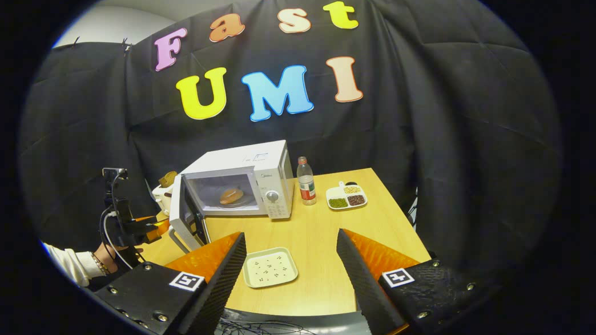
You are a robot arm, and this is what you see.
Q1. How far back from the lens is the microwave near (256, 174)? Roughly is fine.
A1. 0.57 m

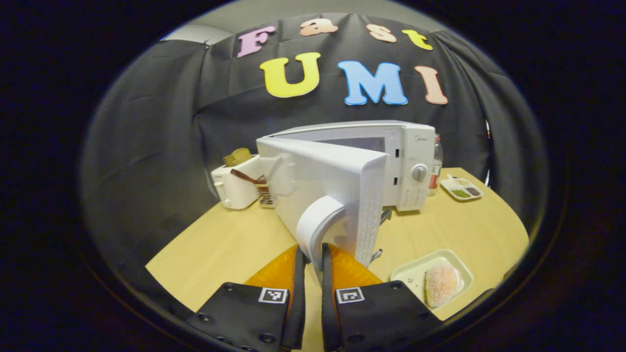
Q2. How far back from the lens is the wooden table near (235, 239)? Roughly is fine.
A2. 0.39 m

